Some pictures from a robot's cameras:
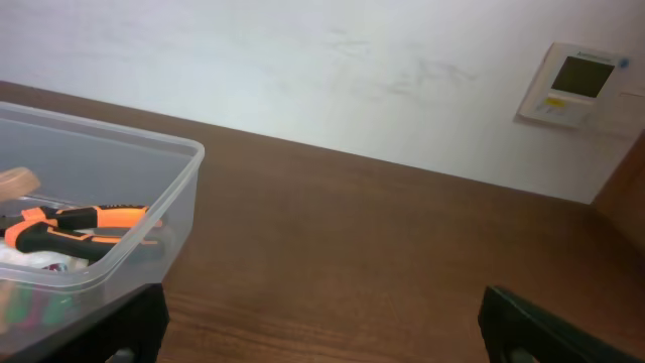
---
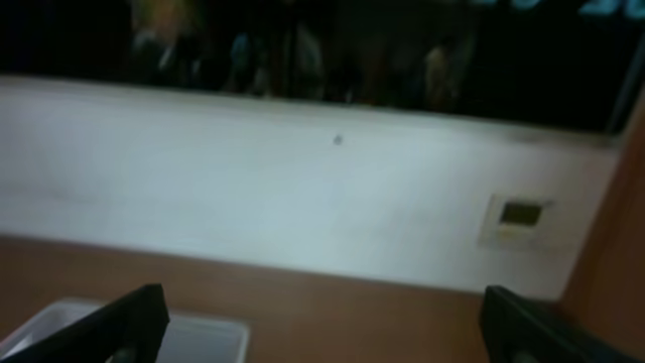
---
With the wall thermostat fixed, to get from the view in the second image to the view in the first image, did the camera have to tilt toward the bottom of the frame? Yes
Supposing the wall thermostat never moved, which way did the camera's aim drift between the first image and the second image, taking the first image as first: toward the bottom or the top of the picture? The top
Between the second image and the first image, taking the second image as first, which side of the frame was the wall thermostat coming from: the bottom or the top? The bottom
